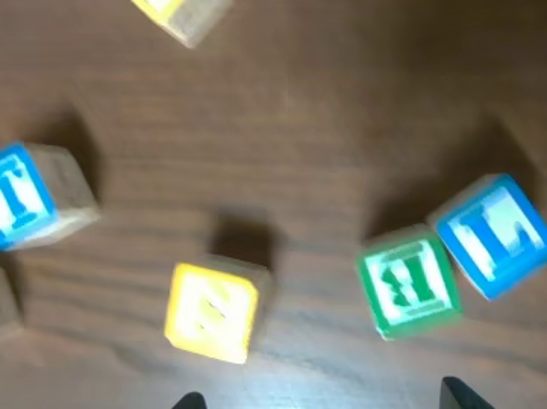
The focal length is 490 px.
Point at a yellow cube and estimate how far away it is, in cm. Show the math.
Pixel: (218, 287)
Edge pixels: (169, 295), (255, 317)
Apparent size = √((255 - 169)² + (317 - 295)²) = 89 px
Real size ≈ 3.3 cm
Depth = focal length · real size / apparent size = 490 · 3.3 / 89 = 18.2 cm
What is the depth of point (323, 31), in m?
0.193
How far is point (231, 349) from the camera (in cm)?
18.0
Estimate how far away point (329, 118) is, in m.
0.197
